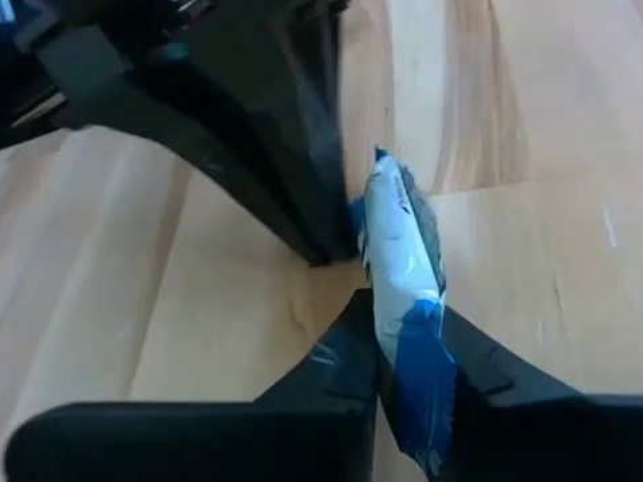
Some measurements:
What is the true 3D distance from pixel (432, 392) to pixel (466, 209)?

0.075 m

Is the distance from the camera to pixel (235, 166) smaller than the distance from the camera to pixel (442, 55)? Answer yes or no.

yes

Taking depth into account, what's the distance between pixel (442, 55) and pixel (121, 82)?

0.127 m

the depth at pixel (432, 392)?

0.073 m

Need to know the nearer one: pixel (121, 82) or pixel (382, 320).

pixel (382, 320)

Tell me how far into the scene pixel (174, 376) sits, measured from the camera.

0.140 m

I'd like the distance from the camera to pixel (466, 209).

0.133 m

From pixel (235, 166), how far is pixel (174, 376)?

0.069 m

